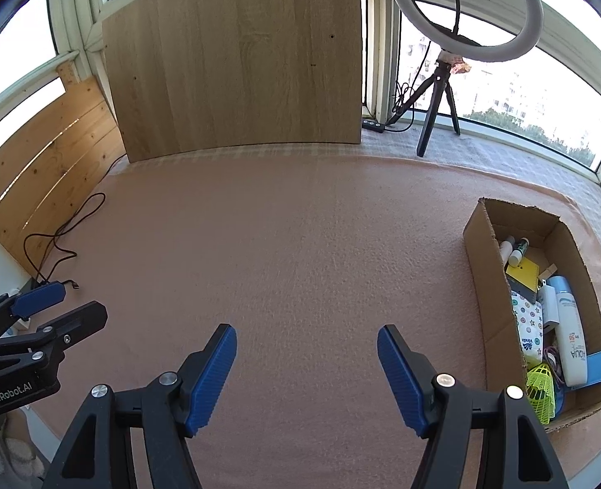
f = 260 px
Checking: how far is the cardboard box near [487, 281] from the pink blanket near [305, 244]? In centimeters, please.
Around 21.1 centimeters.
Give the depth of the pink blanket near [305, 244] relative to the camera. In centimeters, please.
It's roughly 30.1 centimeters from the lens.
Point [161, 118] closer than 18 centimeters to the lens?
no
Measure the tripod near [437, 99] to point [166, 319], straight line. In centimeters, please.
It comes to 54.7 centimeters.
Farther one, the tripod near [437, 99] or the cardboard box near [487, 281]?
The tripod, by depth.
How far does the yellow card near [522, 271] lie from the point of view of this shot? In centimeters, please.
Estimated at 22.4 centimeters.
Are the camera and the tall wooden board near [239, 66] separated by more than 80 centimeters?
no
